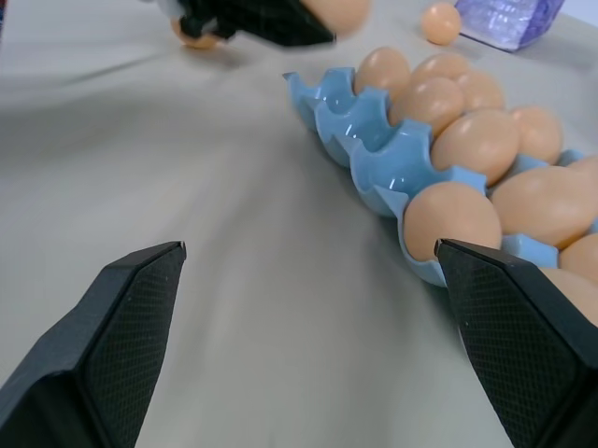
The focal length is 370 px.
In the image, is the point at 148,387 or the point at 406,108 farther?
the point at 406,108

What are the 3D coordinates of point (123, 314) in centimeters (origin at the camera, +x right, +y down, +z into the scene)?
(-3.0, 1.6, 6.5)

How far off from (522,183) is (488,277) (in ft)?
0.454

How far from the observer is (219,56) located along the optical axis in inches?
13.28

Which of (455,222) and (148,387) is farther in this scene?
(455,222)

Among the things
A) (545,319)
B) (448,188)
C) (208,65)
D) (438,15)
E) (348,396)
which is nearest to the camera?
(545,319)

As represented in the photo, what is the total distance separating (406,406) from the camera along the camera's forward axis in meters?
0.139

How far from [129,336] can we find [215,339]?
0.088m

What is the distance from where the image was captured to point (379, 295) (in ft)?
0.575

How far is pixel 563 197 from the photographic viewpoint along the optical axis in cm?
17.8

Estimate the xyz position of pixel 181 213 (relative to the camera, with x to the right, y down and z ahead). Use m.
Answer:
(-0.060, -0.005, 0.199)

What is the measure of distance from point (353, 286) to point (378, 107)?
130 millimetres

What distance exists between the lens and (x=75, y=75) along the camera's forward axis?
288 millimetres

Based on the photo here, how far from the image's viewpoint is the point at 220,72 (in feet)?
1.041

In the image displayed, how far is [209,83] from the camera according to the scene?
0.992 feet

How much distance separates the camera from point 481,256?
8.2 cm

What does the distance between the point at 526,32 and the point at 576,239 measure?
393 millimetres

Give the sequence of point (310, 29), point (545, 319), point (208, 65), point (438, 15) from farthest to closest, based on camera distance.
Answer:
point (438, 15) > point (208, 65) > point (310, 29) > point (545, 319)

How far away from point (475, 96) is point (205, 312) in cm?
21.5

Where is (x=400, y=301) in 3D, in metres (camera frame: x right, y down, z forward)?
(0.050, 0.037, 0.175)

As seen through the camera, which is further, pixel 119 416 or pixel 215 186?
pixel 215 186

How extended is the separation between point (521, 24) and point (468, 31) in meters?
0.059

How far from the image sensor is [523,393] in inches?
2.61
